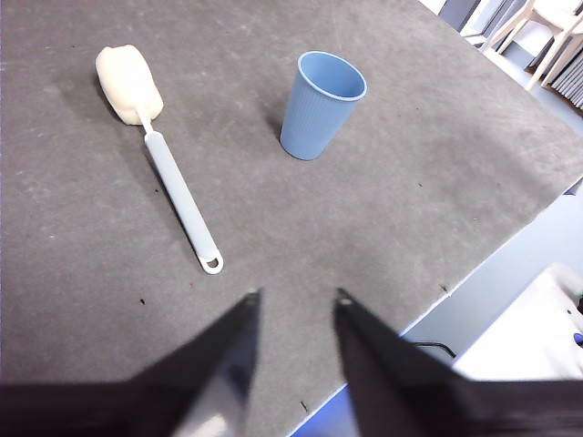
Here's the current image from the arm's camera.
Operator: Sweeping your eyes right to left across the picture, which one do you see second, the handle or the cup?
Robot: the handle
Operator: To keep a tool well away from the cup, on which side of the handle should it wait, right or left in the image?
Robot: left
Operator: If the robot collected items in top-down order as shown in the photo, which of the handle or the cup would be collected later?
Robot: the handle
